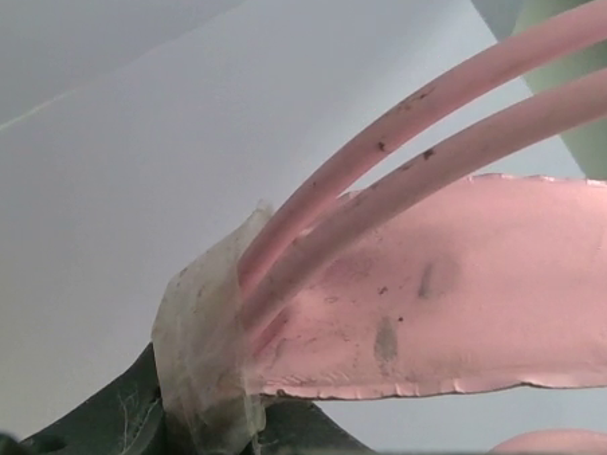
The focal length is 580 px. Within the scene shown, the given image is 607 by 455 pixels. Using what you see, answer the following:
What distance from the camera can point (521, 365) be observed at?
7.8 centimetres

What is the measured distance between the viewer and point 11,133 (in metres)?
0.854

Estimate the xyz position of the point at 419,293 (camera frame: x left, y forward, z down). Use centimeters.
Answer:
(-1.6, 8.2, 0.9)

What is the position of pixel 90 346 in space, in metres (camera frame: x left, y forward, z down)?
(0.296, 0.770, 0.165)

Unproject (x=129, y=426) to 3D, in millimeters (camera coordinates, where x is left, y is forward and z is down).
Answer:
(24, 78, 28)

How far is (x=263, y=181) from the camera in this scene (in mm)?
808

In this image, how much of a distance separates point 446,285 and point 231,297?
30mm

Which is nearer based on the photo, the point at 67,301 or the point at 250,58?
the point at 67,301

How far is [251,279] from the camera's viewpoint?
8.6 centimetres

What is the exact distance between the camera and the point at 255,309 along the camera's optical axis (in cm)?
8.3

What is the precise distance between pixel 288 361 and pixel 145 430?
0.022 m

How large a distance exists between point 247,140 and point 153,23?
216 mm

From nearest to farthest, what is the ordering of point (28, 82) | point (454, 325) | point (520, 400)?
point (454, 325)
point (520, 400)
point (28, 82)

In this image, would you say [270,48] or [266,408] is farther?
[270,48]

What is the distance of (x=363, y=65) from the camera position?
0.836 meters

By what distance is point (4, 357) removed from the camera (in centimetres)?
77.3

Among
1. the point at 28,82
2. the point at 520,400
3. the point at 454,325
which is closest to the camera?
the point at 454,325

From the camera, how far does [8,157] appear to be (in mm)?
845

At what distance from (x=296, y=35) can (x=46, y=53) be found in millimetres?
356

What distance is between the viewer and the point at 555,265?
0.082 metres

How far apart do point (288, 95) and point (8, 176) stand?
44.0 centimetres

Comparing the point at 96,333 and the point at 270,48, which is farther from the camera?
the point at 270,48

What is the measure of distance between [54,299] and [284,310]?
0.792m
